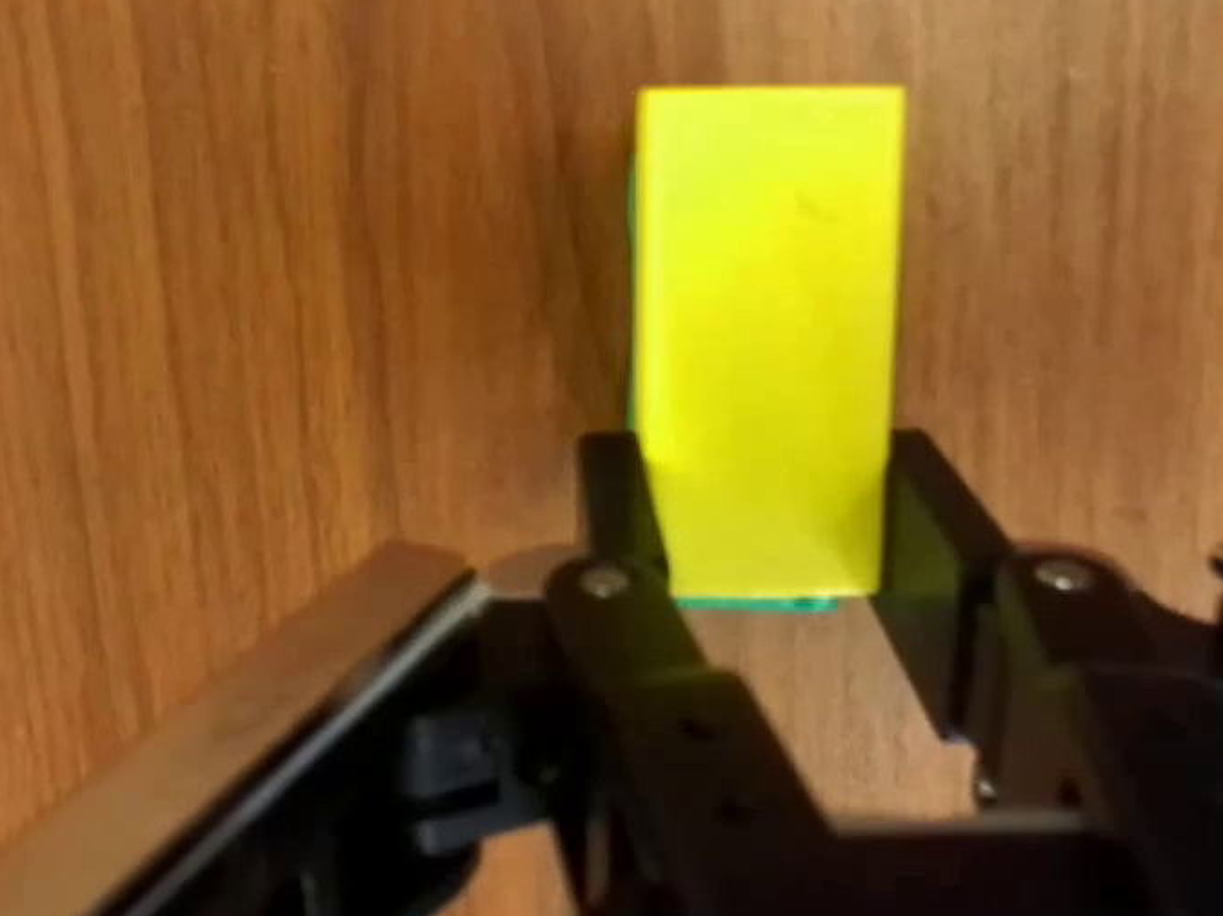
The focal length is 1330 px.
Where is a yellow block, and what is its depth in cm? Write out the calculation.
Position in the image: (769, 297)
Opposite edges: (757, 607), (771, 86)
Span in the image = √((771 - 757)² + (607 - 86)²) = 521 px
Physical span ≈ 6.1 cm
Distance = focal length · physical span / span in the image = 1330 · 6.1 / 521 = 15.6 cm
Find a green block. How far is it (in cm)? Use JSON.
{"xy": [758, 591], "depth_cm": 15.9}
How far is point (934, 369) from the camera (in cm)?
20.8
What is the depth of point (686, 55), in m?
0.195
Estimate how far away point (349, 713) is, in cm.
10.5
